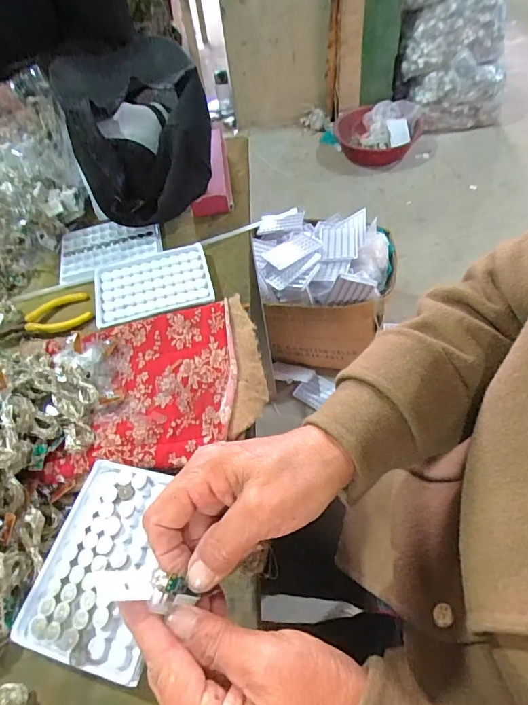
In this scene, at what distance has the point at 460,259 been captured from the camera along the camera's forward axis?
4.557 feet

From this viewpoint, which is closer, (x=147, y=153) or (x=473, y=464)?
(x=473, y=464)

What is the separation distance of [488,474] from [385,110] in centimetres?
187.2

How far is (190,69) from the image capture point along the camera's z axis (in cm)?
49.3

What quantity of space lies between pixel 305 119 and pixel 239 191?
61.10 inches

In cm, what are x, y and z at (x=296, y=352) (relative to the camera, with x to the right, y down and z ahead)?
(9.0, -0.1, 115.7)

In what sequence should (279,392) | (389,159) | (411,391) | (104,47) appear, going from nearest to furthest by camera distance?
(411,391), (104,47), (279,392), (389,159)

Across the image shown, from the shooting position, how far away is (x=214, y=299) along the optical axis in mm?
457

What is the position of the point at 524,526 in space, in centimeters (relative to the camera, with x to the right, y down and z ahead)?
(13.0, 8.7, 21.1)

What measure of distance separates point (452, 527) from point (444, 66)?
181.8 centimetres

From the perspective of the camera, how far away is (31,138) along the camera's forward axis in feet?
1.779

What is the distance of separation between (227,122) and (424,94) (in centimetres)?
98.5

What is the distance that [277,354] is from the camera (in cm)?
118.1

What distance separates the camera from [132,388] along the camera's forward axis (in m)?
0.400

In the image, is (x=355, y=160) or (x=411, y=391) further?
(x=355, y=160)

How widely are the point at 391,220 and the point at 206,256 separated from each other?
124.1 cm

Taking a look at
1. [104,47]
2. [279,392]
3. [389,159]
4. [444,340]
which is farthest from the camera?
[389,159]

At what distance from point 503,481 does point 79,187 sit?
0.553m

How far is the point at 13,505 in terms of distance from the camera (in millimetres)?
333

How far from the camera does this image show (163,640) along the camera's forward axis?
20.6 cm

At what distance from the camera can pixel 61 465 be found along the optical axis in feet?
1.156

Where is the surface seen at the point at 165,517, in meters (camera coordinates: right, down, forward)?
(-0.054, 0.090, 0.230)

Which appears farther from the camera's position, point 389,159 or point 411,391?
point 389,159
